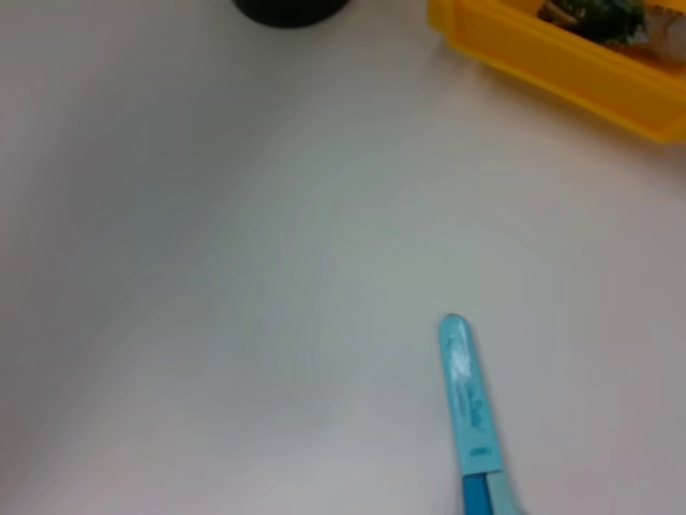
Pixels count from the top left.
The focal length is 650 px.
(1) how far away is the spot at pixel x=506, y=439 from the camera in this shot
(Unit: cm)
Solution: 28.3 cm
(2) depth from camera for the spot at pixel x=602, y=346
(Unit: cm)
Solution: 28.9 cm
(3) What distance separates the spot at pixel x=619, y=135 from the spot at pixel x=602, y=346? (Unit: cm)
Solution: 10.2 cm
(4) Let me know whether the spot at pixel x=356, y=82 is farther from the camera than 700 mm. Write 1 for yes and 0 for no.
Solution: 0
